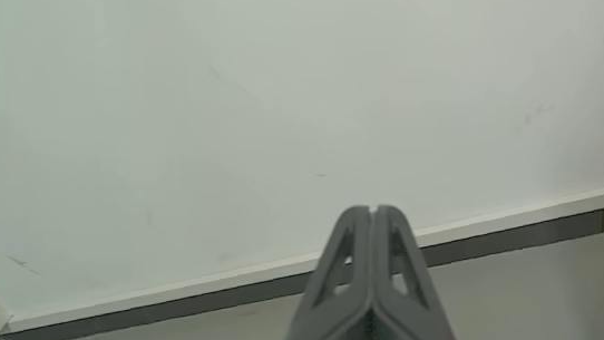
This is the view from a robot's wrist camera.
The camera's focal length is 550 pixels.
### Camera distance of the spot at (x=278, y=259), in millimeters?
848 millimeters

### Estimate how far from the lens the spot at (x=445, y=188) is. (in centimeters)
72.7 centimeters

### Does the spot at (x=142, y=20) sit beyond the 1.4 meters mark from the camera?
no

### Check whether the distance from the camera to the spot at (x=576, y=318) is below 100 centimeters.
yes

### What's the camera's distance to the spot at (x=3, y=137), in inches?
32.1 inches

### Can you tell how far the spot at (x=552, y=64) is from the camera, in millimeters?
610 millimeters

